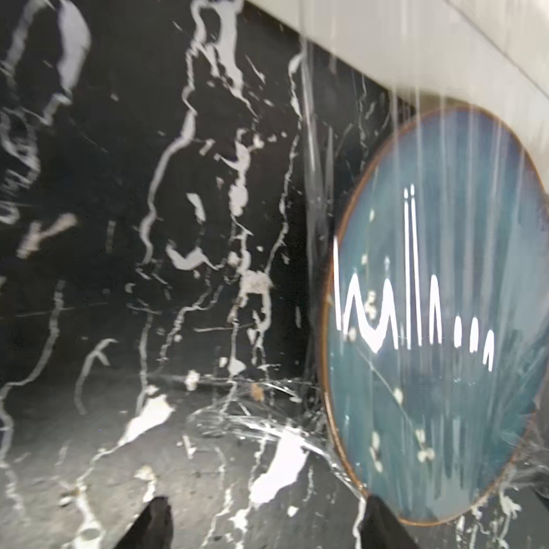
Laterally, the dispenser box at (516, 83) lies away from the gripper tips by 118 millimetres right.
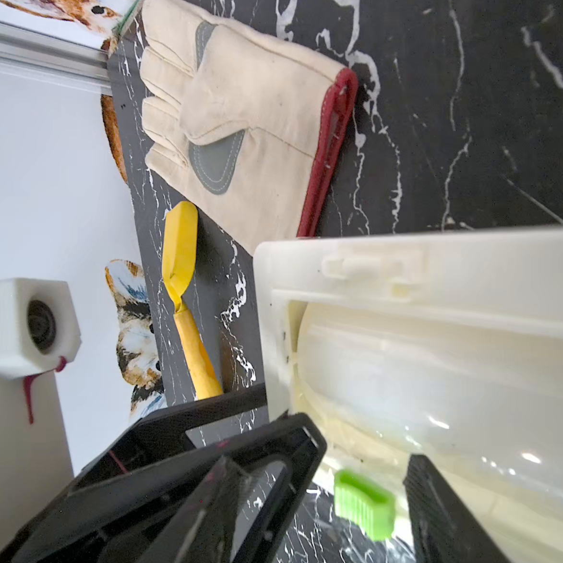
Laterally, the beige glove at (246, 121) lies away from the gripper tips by 56 millimetres left.
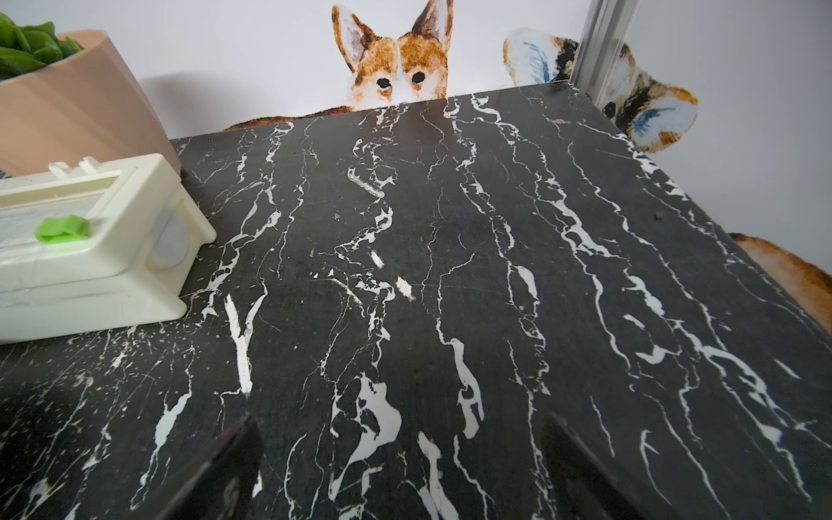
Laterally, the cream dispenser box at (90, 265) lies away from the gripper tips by 177 millimetres left.
